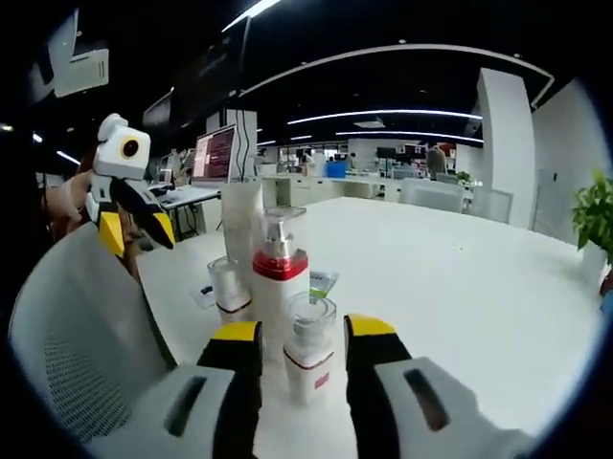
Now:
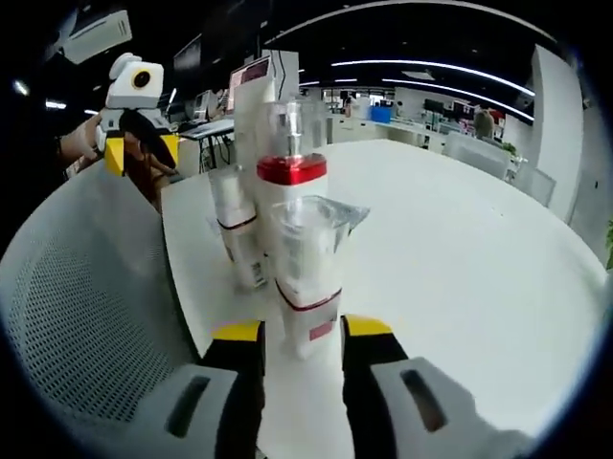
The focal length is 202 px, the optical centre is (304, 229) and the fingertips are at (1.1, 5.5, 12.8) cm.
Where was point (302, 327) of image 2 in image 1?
[307, 381]
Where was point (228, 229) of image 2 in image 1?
[229, 313]
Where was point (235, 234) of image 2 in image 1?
[235, 316]
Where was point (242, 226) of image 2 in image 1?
[241, 309]
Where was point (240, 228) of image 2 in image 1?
[239, 311]
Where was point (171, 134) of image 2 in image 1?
[162, 211]
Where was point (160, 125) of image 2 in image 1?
[150, 201]
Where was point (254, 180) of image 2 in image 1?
[249, 273]
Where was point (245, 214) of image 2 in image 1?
[242, 300]
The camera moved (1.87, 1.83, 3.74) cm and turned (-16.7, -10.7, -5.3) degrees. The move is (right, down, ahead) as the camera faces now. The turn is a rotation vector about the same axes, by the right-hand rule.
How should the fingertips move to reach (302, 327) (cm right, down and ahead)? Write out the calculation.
Match in image 1: (307, 381)
Lens distortion: too large to triangulate
Depth: about 10.7 cm
Right of the camera: about -0.1 cm
Down from the camera: about 5.7 cm
Offset = (right, down, depth) - fingertips = (-0.1, 5.7, 10.7) - (1.1, 5.5, 12.8) = (-1.2, 0.2, -2.1) cm
Between the fingers? yes
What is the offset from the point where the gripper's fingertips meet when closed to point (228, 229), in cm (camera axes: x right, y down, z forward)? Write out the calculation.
Match in image 1: (229, 313)
Lens distortion: too large to triangulate
Depth: about 14.2 cm
Right of the camera: about -5.6 cm
Down from the camera: about 0.1 cm
Offset = (right, down, depth) - fingertips = (-5.6, 0.1, 14.2) - (1.1, 5.5, 12.8) = (-6.7, -5.4, 1.4) cm
Between the fingers? no
